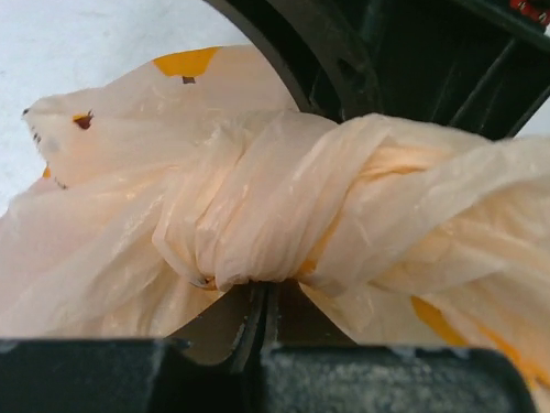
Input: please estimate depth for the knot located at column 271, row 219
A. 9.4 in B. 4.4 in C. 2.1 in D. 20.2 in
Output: B. 4.4 in
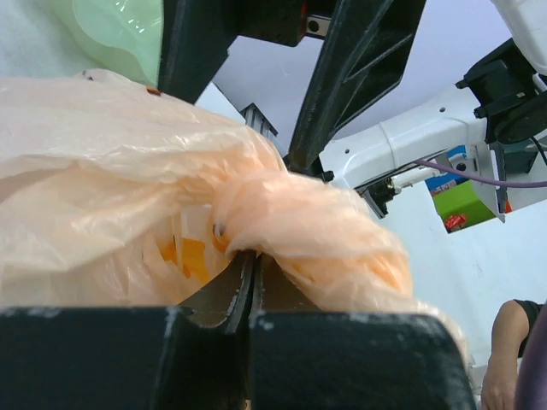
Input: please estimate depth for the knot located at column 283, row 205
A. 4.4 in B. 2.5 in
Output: A. 4.4 in
